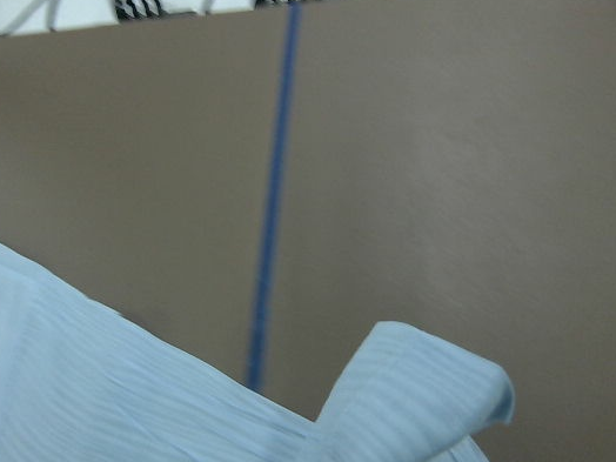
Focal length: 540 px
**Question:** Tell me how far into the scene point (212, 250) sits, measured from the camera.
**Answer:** It's about 35.8 cm away.

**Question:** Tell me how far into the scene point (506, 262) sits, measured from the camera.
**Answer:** It's about 31.9 cm away.

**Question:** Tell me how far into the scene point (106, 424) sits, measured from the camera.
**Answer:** It's about 30.6 cm away.

